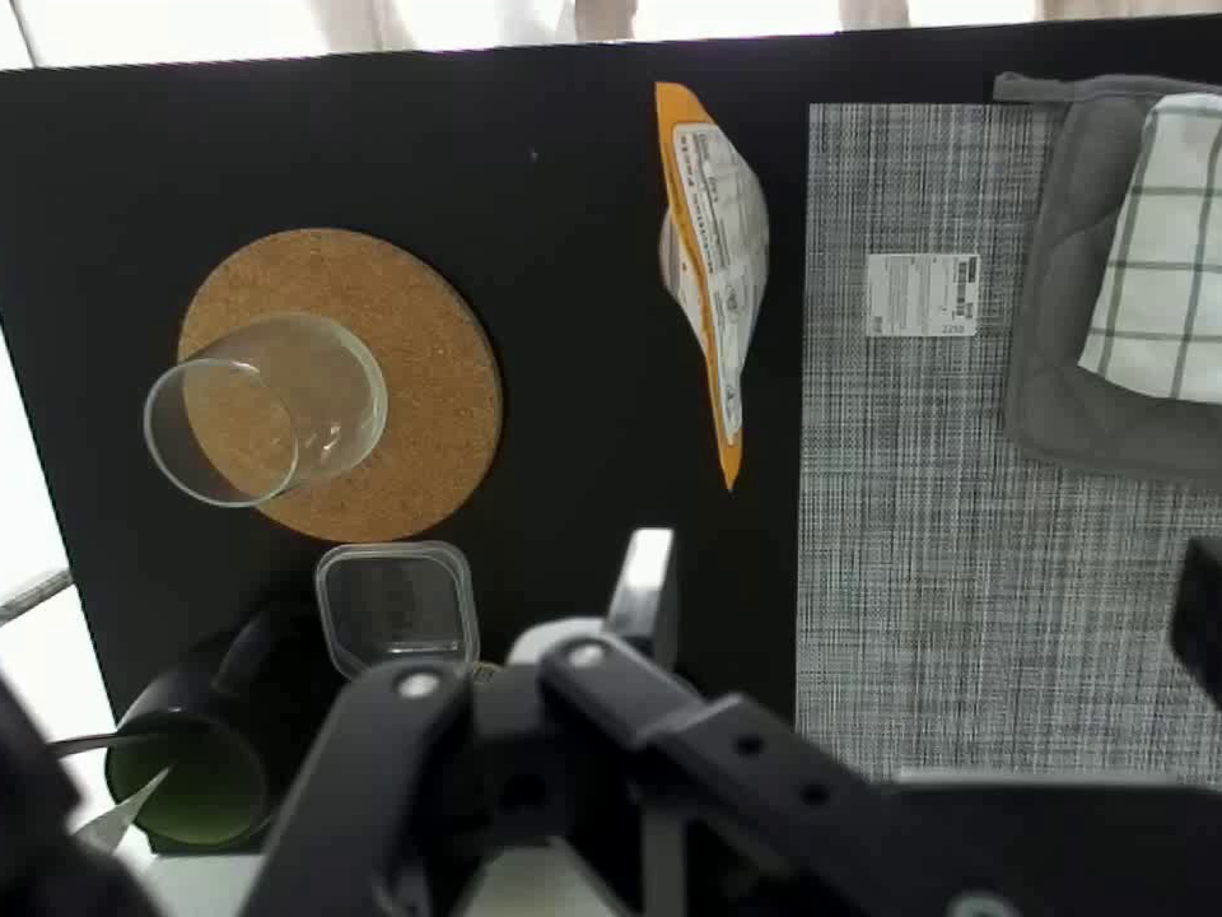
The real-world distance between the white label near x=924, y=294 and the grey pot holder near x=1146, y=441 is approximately 14.9cm.
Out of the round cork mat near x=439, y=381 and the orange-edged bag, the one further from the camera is the round cork mat.
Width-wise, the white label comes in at 6.1cm.
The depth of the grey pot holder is 52.2cm.
